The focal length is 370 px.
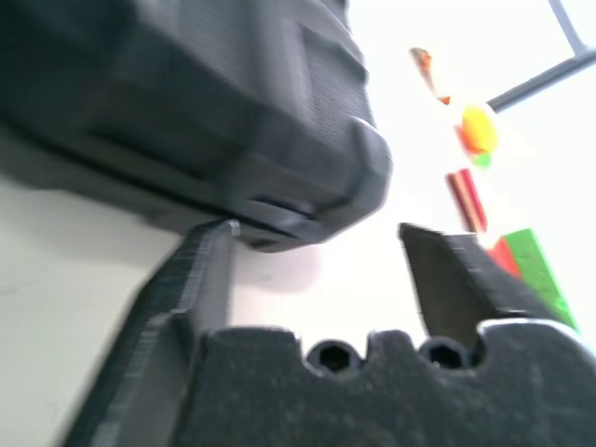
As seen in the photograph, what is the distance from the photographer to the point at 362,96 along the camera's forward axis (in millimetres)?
158

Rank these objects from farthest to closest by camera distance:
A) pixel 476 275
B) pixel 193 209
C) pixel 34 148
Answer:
pixel 193 209 → pixel 34 148 → pixel 476 275

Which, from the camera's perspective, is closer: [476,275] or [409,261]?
[476,275]

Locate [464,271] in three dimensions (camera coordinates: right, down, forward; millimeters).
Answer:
(34, 10, 73)

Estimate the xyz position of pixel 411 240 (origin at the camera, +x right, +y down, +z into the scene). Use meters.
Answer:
(0.032, 0.005, 0.103)

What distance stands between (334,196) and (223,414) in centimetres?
9.3

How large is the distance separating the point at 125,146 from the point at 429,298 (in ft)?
0.283

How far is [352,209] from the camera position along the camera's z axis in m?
0.139

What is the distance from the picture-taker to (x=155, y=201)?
11.3 cm

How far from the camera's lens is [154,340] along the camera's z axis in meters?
0.063

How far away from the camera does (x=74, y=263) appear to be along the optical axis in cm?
10.3

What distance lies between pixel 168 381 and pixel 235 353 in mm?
19

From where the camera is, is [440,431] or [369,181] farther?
[369,181]

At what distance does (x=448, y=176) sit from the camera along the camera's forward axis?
42.2cm

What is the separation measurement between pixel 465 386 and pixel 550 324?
2.1cm

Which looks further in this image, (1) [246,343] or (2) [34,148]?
(2) [34,148]

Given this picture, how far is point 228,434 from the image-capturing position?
1.79 inches

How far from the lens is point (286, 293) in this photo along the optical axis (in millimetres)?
164

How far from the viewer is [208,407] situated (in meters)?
0.049

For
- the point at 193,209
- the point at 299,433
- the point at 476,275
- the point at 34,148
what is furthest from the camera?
the point at 193,209

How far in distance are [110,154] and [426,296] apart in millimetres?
89

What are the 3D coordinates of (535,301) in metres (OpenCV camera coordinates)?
(0.043, 0.014, 0.065)
